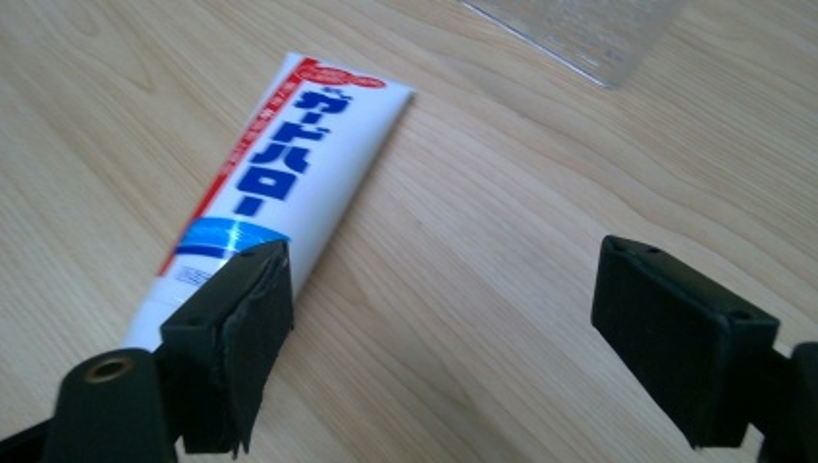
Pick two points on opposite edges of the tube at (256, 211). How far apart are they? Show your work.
Actual size: about 4.2 cm
Opposite edges: (213, 185), (321, 249)
Size in the image = sqrt((321 - 213)^2 + (249 - 185)^2) = 126 px
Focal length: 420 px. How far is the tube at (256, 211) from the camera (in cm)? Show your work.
Depth = focal length * actual size / size in the image = 420 * 4.2 / 126 = 14.0 cm
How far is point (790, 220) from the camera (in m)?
0.178
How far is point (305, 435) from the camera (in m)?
0.140
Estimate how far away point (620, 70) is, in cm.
20.5
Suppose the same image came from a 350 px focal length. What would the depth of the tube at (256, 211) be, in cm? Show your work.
Depth = focal length * actual size / size in the image = 350 * 4.2 / 126 = 11.7 cm
